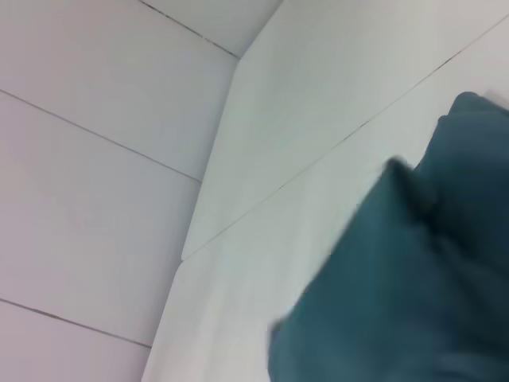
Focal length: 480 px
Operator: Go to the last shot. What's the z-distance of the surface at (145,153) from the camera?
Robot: 1103 mm.
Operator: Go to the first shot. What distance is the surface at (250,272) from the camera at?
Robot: 649 mm.
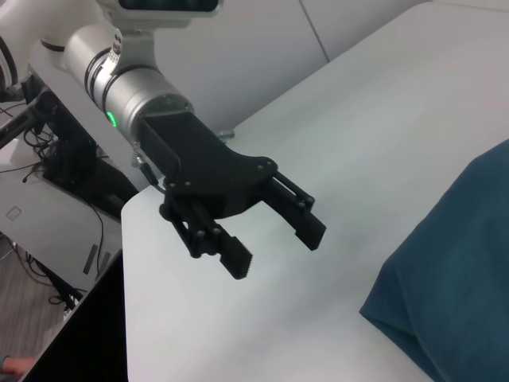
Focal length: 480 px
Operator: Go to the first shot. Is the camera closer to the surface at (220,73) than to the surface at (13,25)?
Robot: Nope.
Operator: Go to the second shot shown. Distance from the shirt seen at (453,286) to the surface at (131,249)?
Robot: 470 mm.
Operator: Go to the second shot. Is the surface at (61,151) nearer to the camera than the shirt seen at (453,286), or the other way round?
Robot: The shirt seen at (453,286).
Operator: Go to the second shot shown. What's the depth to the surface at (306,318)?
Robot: 405 mm.
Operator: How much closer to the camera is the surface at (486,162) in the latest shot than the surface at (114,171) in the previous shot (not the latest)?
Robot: 701 mm.
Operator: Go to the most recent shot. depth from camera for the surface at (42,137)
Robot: 1509 mm.
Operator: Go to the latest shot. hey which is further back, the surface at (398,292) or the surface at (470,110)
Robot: The surface at (470,110).
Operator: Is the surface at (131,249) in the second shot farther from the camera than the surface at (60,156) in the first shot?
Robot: Nope.
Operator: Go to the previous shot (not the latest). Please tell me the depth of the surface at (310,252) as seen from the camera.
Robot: 521 mm.
